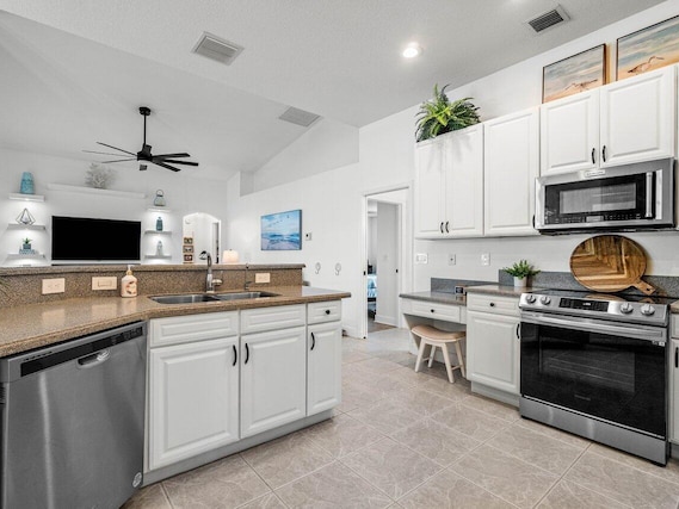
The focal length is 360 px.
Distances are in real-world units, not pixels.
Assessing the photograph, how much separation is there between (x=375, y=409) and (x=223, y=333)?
143cm

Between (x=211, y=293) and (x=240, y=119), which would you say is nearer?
(x=211, y=293)

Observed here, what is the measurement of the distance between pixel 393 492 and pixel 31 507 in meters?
1.49

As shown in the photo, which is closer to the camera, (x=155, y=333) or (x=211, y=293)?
(x=155, y=333)

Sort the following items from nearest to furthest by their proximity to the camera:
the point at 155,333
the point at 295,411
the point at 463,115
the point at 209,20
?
the point at 155,333 < the point at 295,411 < the point at 209,20 < the point at 463,115

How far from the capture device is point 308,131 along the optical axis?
6.31 metres

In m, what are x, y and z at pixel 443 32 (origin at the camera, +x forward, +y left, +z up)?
(2.95, -0.84, 1.80)

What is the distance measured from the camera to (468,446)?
2.27 meters

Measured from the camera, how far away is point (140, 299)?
83.6 inches

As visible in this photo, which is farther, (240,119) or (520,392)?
(240,119)

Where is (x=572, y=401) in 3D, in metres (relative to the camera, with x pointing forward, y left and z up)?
(2.41, -1.53, -0.97)

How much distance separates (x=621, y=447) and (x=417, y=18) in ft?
10.6

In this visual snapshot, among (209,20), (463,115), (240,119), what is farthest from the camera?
(240,119)

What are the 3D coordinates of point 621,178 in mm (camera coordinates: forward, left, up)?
(2446, -1874, 509)

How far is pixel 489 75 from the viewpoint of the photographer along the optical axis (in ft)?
11.8

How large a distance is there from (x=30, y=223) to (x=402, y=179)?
5.88m

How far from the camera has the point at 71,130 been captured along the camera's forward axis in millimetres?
5469

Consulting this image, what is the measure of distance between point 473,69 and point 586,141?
1404 millimetres

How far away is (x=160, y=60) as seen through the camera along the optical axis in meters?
3.25

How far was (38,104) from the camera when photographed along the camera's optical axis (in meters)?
4.85

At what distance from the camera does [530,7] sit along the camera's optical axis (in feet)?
8.73

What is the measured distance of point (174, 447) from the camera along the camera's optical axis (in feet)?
6.01

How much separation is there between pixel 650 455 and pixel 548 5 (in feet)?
9.92
